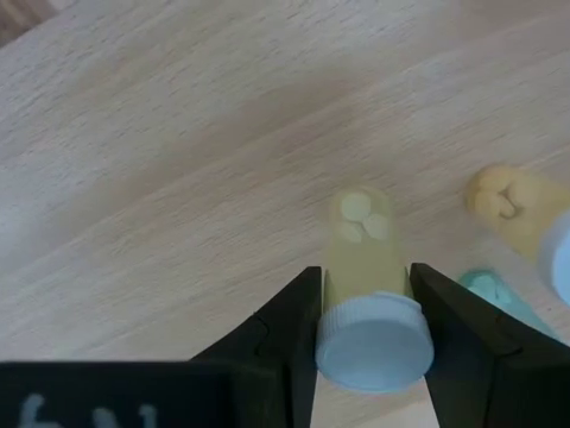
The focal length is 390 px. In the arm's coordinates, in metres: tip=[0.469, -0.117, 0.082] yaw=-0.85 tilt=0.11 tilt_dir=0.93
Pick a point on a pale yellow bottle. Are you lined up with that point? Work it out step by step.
Pale yellow bottle: pixel (367, 309)
Spot straight below the gripper: (366, 279)
Offset right in the image ≈ -0.002 m
Offset up in the image ≈ 0.007 m, after correcting for the viewing angle (in raw pixels, the point is below the landing spot)
Image right, in the arm's axes = (cos(yaw), sin(yaw)) = (cos(-0.85), sin(-0.85)) = (0.660, -0.751)
Image up, in the arm's axes = (-sin(yaw), cos(yaw)) = (0.751, 0.660)
Move = offset right × image right + offset up × image up = -0.002 × (0.660, -0.751) + 0.007 × (0.751, 0.660) = (0.004, 0.006) m
New position = tip + move = (0.469, -0.117) + (0.004, 0.006) = (0.473, -0.111) m
Length of the move = √(0.004² + 0.006²) = 0.007 m
Lined up (within 0.02 m)? 0.007 < 0.02, so yes
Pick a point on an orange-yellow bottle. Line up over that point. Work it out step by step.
Orange-yellow bottle: pixel (561, 232)
Spot straight below the gripper: (366, 279)
Offset right in the image ≈ 0.042 m
Offset up in the image ≈ 0.020 m
Image right, in the arm's axes = (cos(yaw), sin(yaw)) = (cos(-0.85), sin(-0.85)) = (0.660, -0.751)
Image up, in the arm's axes = (-sin(yaw), cos(yaw)) = (0.751, 0.660)
Move = offset right × image right + offset up × image up = 0.042 × (0.660, -0.751) + 0.020 × (0.751, 0.660) = (0.043, -0.018) m
New position = tip + move = (0.469, -0.117) + (0.043, -0.018) = (0.512, -0.135) m
Length of the move = √(0.043² + (-0.018)²) = 0.047 m
Lined up before moving (within 0.02 m)? 0.047 ≥ 0.02, so no
